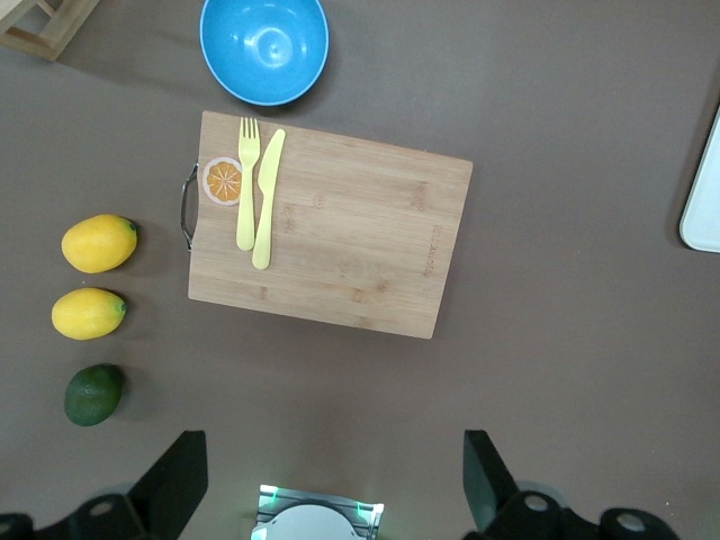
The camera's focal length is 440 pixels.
Question: How much approach distance remains between the fingertips and the orange at <223, 171>? [inches] Leave out the unit.
Answer: 14.5

Question: Where does the orange at <223, 171> sit, left or right, with respect to the gripper?
Answer: left

Question: Teleop question: on the wrist feed, do I drive up or down to aim at the orange at <223, 171>?
Answer: up

